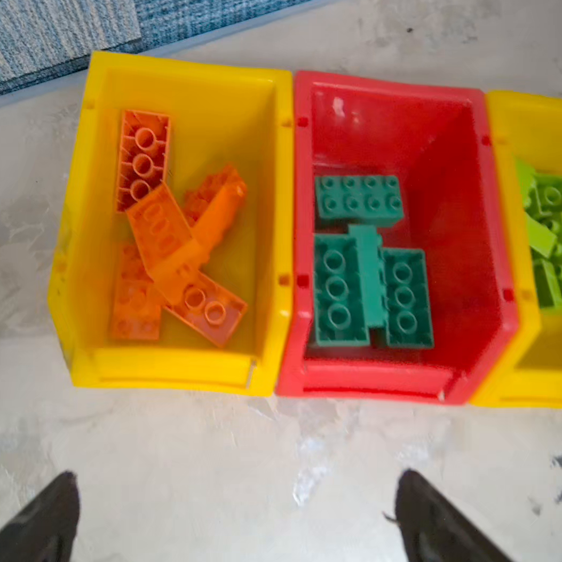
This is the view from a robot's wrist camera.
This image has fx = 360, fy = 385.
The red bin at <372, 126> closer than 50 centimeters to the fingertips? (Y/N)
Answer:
Y
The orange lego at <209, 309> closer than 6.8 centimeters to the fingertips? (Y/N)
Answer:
N
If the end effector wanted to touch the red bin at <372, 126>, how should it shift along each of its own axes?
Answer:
9.6 centimeters right, 6.6 centimeters up, 19.9 centimeters forward
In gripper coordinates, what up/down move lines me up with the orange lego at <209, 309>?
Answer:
3.0 centimeters down
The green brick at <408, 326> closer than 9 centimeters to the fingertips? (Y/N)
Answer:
N
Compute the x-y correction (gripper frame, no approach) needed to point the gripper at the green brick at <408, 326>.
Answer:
11.9 centimeters right, 4.7 centimeters down
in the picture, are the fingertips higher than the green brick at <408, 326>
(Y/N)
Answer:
N
